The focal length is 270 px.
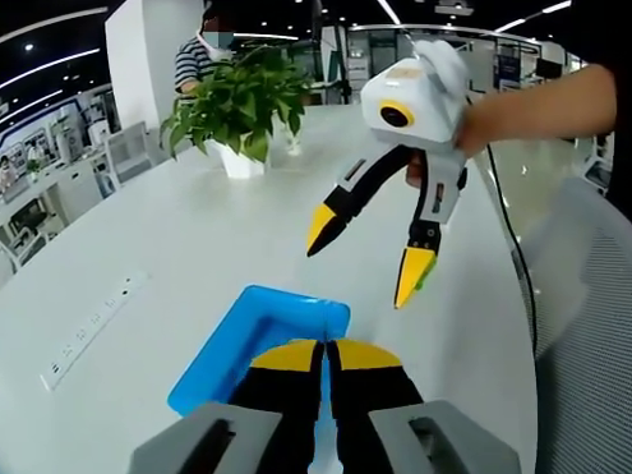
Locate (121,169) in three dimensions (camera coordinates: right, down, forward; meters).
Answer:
(-1.724, -0.561, 1.877)

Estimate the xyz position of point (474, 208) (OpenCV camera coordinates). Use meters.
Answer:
(0.306, -0.050, 0.456)

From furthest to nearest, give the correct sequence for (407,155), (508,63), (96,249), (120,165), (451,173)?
(508,63)
(120,165)
(96,249)
(407,155)
(451,173)

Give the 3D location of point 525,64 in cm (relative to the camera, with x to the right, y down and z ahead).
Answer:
(429.4, -343.3, 337.1)

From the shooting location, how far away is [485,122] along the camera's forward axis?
0.194 meters

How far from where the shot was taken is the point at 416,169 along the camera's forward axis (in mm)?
233

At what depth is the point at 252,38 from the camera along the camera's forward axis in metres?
3.927

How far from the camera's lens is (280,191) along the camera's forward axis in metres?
0.610

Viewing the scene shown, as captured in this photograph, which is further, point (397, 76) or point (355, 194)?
point (355, 194)

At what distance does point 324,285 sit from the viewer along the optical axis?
0.356 m

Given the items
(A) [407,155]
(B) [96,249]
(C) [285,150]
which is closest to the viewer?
(A) [407,155]

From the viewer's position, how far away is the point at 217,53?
3.645 ft

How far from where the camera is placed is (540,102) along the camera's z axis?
0.164m

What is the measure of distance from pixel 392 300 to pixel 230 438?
29.5cm

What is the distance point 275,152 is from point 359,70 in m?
5.867

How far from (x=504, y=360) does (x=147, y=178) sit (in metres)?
1.135

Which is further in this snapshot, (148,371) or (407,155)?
(148,371)

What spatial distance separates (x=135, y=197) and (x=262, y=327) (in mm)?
704

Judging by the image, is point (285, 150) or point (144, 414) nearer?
point (144, 414)

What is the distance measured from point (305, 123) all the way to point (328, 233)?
3.721 feet

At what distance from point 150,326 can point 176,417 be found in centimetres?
14.9

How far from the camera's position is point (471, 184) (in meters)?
0.536

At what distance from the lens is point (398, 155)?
22.0cm
